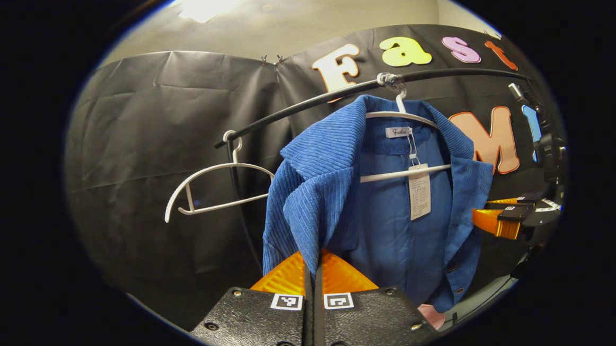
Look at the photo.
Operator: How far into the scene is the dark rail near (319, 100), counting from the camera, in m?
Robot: 0.256 m
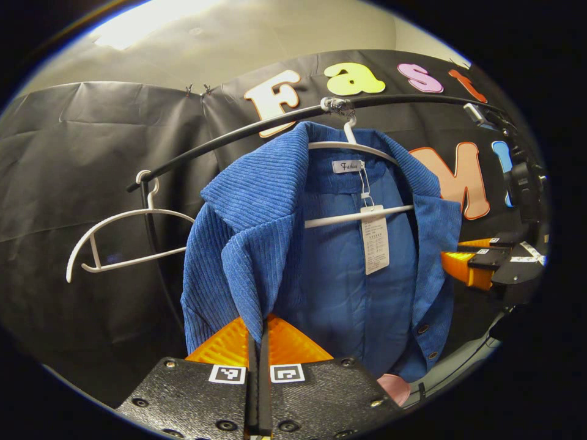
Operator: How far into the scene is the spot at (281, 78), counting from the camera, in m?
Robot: 0.606 m
